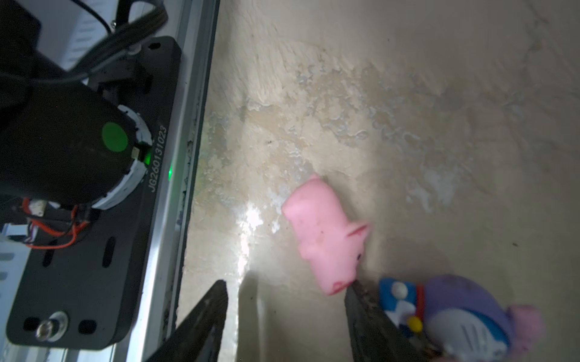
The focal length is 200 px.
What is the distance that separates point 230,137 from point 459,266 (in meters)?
0.144

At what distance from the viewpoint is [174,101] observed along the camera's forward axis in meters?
0.155

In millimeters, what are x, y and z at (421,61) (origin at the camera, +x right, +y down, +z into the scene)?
(88, -72, 134)

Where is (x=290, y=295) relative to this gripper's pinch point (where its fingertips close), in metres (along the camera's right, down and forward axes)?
(0.003, 0.006, 0.011)

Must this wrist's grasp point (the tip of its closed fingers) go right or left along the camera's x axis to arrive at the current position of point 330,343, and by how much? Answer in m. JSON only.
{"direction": "right", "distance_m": 0.022}

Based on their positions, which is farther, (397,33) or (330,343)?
(397,33)

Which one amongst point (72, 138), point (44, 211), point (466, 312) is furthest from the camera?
point (44, 211)

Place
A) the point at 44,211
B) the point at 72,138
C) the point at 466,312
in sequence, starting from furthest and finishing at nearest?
1. the point at 44,211
2. the point at 72,138
3. the point at 466,312

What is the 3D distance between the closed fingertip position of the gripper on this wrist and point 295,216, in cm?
3.4

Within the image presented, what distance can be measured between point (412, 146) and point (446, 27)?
0.089 metres

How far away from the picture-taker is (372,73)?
0.137 m

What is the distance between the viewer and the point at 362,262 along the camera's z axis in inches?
4.13

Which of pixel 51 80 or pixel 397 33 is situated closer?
pixel 51 80

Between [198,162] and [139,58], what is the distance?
100 millimetres

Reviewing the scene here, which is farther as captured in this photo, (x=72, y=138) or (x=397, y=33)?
(x=397, y=33)

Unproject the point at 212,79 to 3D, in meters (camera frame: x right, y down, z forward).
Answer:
(-0.057, -0.071, 0.156)

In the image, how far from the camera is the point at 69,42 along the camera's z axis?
0.627 feet

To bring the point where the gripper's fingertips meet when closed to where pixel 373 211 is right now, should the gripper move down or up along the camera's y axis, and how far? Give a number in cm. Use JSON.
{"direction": "up", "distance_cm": 3.3}

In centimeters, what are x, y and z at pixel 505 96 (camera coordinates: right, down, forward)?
(12.8, -4.5, 11.9)

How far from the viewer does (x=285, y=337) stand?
0.100 meters

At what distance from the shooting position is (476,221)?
10.3cm

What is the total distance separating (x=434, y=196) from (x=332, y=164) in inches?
2.21

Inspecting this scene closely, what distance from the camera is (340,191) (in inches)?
4.61

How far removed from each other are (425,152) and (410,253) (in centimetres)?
5.4

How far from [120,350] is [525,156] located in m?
0.239

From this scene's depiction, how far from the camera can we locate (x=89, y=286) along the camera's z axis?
0.372 ft

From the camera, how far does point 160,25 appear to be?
96 millimetres
